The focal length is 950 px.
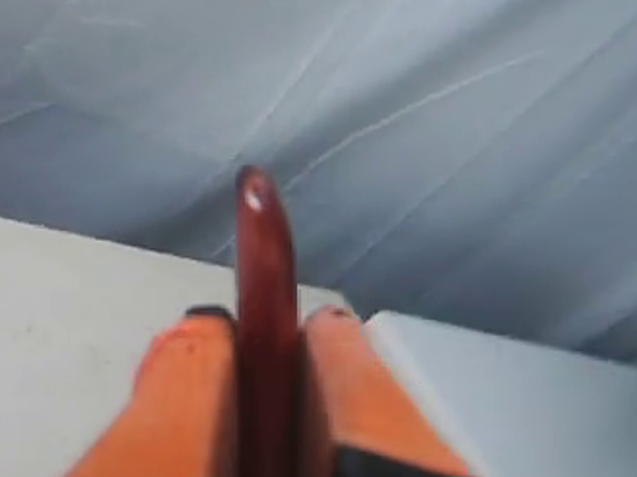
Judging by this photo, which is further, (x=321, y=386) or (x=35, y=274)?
(x=35, y=274)

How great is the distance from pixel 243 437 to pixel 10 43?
1.612 feet

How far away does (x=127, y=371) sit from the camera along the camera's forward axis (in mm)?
503

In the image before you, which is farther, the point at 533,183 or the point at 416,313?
the point at 416,313

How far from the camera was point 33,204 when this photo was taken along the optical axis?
67.8 centimetres

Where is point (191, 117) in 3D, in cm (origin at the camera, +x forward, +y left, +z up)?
(68.6, 9.2, 8.8)

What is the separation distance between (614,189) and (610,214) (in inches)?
2.23

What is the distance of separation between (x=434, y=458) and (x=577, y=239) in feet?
3.78

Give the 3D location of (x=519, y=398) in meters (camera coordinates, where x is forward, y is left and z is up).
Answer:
(0.938, -0.187, -0.147)

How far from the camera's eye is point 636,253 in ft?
4.35

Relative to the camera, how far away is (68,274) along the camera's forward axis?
1.716ft

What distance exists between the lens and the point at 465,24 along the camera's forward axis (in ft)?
2.48

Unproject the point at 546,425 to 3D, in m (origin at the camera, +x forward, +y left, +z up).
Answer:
(0.935, -0.210, -0.171)

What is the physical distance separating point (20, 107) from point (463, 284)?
2.185ft

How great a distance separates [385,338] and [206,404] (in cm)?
71.8

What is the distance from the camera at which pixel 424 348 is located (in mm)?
834

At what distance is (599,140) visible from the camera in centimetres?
102.0

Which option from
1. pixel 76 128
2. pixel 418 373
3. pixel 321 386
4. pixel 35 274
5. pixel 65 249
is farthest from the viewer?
pixel 418 373

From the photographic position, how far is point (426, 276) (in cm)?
108.8

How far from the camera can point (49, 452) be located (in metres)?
0.42

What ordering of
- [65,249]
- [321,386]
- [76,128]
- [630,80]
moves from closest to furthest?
[321,386], [65,249], [76,128], [630,80]

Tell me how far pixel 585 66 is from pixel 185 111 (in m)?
0.41

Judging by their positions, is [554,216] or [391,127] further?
[554,216]
